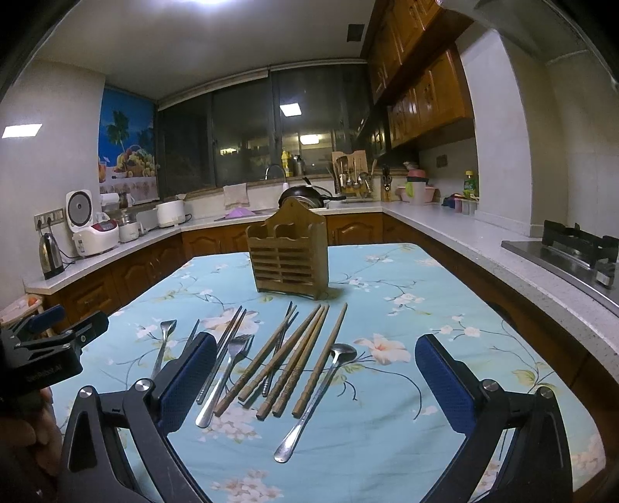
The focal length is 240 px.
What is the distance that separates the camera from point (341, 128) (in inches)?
74.75

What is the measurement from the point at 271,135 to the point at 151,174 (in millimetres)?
1320

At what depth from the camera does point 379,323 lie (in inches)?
13.37

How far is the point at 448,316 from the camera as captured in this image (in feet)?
1.070

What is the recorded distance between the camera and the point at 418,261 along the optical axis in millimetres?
574

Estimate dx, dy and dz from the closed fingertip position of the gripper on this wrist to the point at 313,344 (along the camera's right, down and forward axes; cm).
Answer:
(-0.2, 6.9, 17.9)

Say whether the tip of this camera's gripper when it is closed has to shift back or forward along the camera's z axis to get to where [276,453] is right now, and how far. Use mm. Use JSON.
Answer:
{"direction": "forward", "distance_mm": 28}

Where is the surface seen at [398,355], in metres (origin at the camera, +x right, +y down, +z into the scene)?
(0.104, 0.110, 0.268)

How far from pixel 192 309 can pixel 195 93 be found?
249.9 centimetres

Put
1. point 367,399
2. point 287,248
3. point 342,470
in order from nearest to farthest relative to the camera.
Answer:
point 342,470
point 367,399
point 287,248

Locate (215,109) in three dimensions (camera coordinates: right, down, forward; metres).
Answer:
(-0.994, -1.577, 1.876)

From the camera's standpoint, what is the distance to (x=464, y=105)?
2.266ft

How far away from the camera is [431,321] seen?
32.4 cm

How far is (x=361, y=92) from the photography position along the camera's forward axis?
5.803 ft

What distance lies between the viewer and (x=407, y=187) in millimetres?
1389

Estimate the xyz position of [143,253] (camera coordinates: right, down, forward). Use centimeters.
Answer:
(-101.2, -7.2, 115.0)

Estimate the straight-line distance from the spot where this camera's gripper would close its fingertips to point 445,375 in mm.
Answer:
74

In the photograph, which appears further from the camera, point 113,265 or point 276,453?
point 113,265

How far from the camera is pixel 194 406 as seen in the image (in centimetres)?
20.6

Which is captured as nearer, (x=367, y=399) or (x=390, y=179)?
(x=367, y=399)

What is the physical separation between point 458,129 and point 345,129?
1191mm

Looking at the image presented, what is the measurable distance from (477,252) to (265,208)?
1801 mm

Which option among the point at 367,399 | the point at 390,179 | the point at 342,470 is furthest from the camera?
the point at 390,179

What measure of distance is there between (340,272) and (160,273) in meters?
1.287

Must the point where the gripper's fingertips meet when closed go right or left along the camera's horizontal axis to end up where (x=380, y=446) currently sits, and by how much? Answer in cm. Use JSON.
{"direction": "right", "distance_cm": 5.6}

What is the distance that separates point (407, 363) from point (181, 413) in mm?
252

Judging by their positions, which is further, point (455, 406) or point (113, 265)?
point (113, 265)
